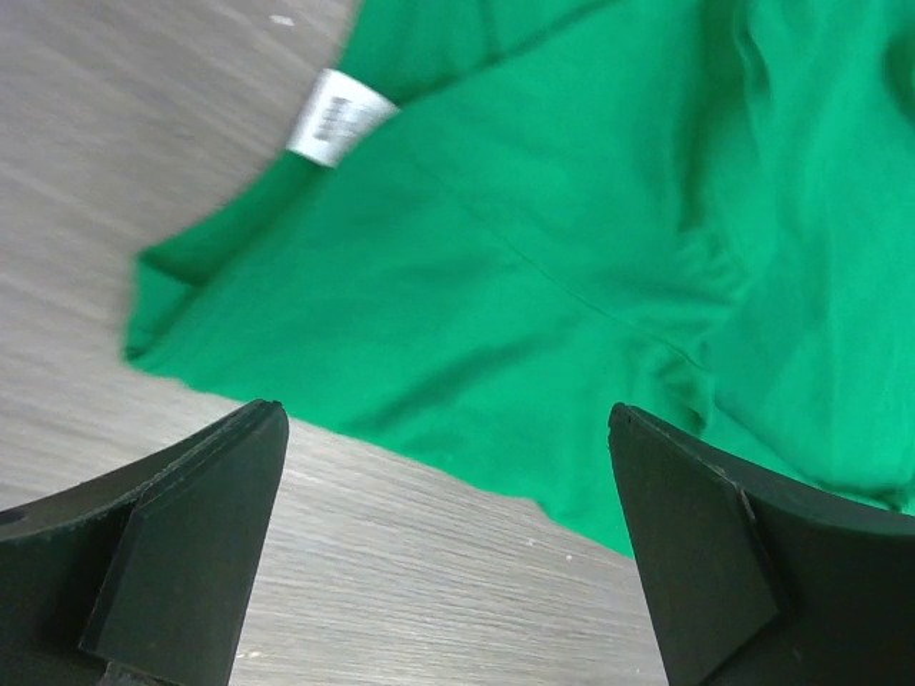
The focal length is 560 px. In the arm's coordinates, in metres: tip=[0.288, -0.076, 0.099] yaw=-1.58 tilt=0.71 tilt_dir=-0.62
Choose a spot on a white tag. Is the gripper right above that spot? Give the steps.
White tag: pixel (340, 113)
Spot straight below the gripper: (356, 335)
Offset right in the image ~ -0.002 m
Offset up in the image ~ 0.080 m
Image right, in the arm's axes = (cos(yaw), sin(yaw)) = (cos(-1.58), sin(-1.58)) = (-0.009, -1.000)
Image up, in the arm's axes = (-sin(yaw), cos(yaw)) = (1.000, -0.009)
Move = offset right * image right + offset up * image up = -0.002 * (-0.009, -1.000) + 0.080 * (1.000, -0.009) = (0.080, 0.001) m
Target = tip + move = (0.288, -0.076) + (0.080, 0.001) = (0.368, -0.075) m
Distance to move = sqrt(0.080**2 + 0.001**2) = 0.080 m
Lined up (within 0.02 m)? 0.080 >= 0.02, so no
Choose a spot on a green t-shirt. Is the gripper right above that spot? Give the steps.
Green t-shirt: pixel (644, 203)
Spot straight below the gripper: (356, 335)
Offset right in the image ~ 0.140 m
Offset up in the image ~ 0.045 m
Image right, in the arm's axes = (cos(yaw), sin(yaw)) = (cos(-1.58), sin(-1.58)) = (-0.009, -1.000)
Image up, in the arm's axes = (-sin(yaw), cos(yaw)) = (1.000, -0.009)
Move = offset right * image right + offset up * image up = 0.140 * (-0.009, -1.000) + 0.045 * (1.000, -0.009) = (0.044, -0.140) m
Target = tip + move = (0.288, -0.076) + (0.044, -0.140) = (0.332, -0.216) m
Distance to move = sqrt(0.044**2 + (-0.140)**2) = 0.147 m
Lined up (within 0.02 m)? 0.147 >= 0.02, so no
